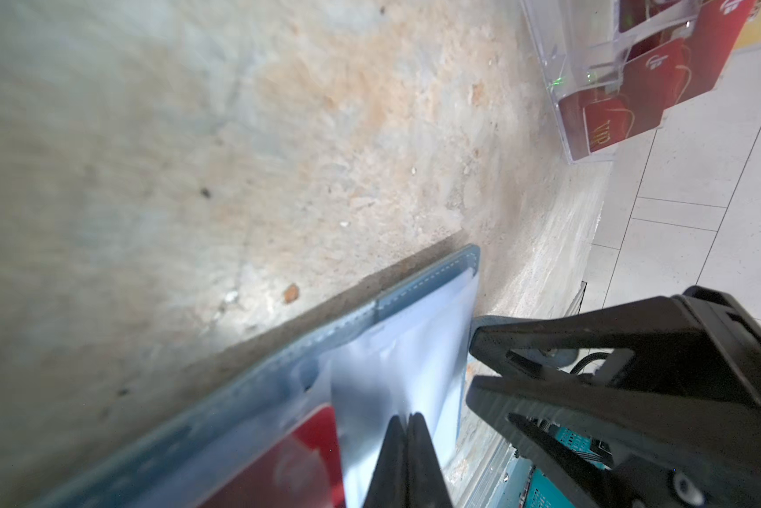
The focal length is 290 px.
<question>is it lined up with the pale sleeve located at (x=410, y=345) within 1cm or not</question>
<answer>No</answer>
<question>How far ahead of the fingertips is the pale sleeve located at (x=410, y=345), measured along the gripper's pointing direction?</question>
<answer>Around 1.5cm</answer>
